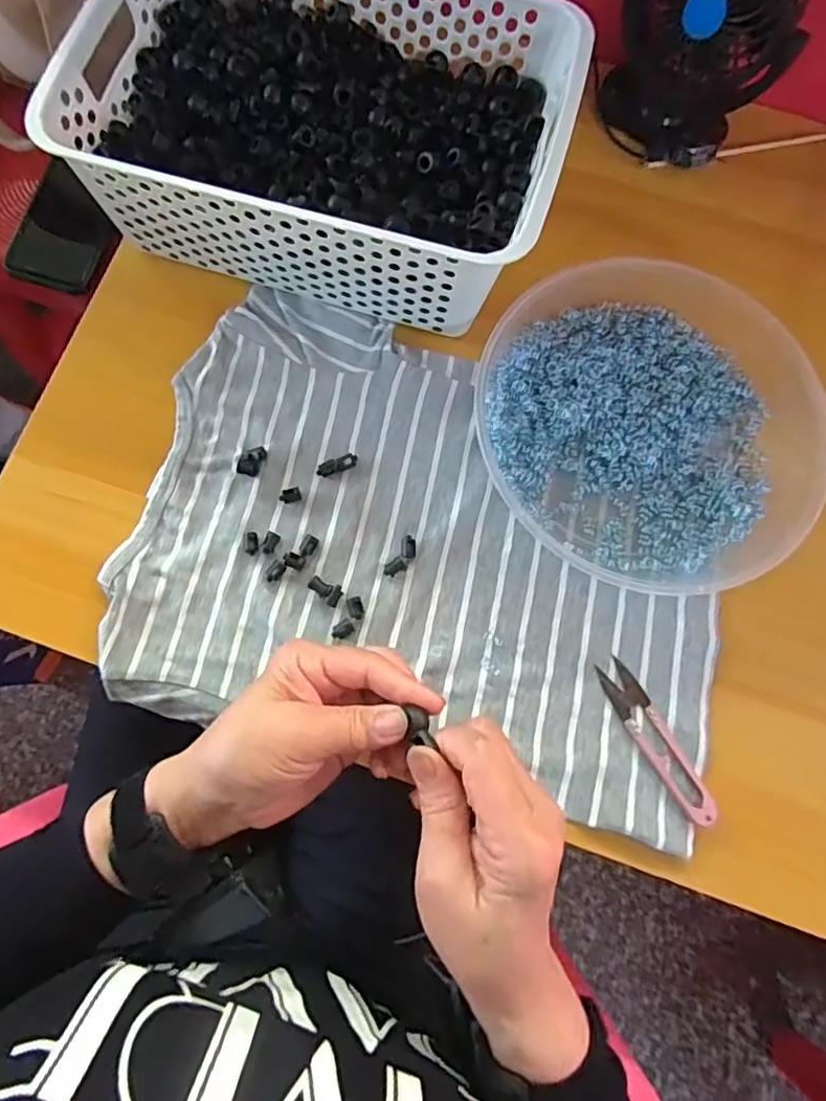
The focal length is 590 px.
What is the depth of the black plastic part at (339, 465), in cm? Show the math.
Edge pixels: (315, 473), (358, 458)
True size ≈ 3.1 cm
Size in pixels = √((358 − 315)² + (473 − 458)²) = 46 px
Distance = focal length × true size ÷ size in pixels = 590 × 3.1 ÷ 46 = 39.8 cm
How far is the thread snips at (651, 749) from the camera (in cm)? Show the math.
Edge pixels: (611, 659), (714, 825)
True size ≈ 11.9 cm
Size in pixels = √((714 − 611)² + (825 − 659)²) = 195 px
Distance = focal length × true size ÷ size in pixels = 590 × 11.9 ÷ 195 = 36.0 cm
